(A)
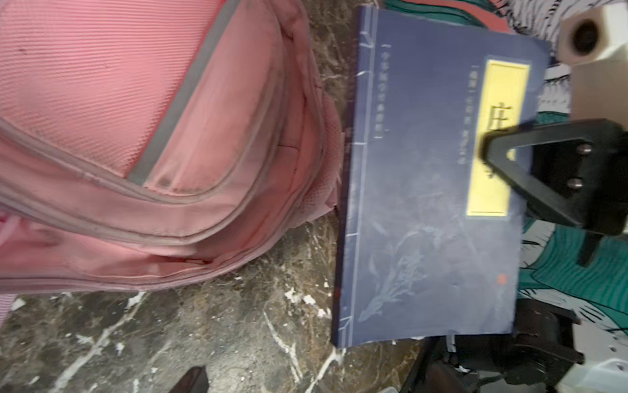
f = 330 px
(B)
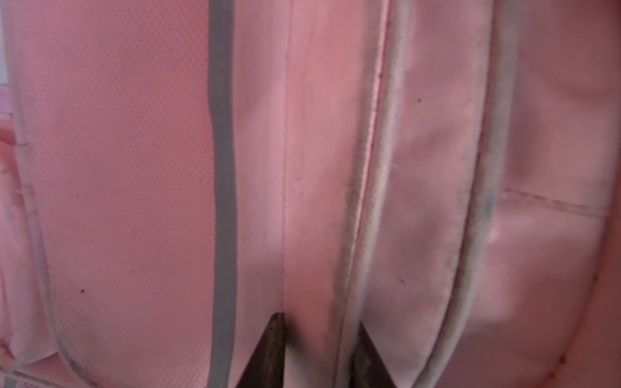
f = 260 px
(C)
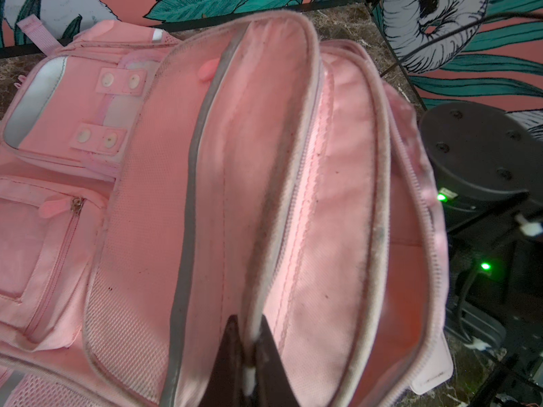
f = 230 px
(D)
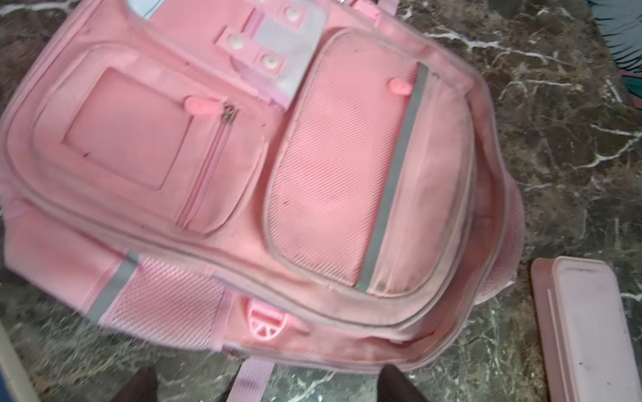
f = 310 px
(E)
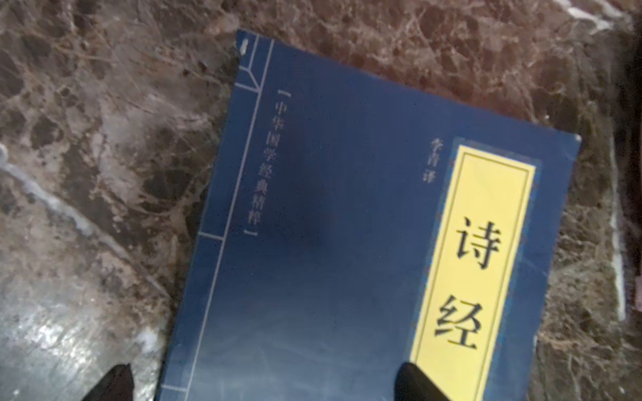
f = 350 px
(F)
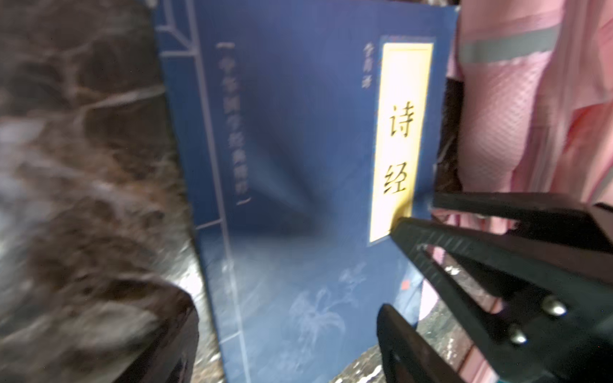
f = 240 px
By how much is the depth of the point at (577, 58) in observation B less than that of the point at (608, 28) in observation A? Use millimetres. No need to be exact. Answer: 147 mm
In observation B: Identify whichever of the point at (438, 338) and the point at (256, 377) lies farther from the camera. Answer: The point at (438, 338)
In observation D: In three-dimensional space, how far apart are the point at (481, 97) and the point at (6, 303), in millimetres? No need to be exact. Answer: Approx. 453 mm
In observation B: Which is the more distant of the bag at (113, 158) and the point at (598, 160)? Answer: The bag at (113, 158)
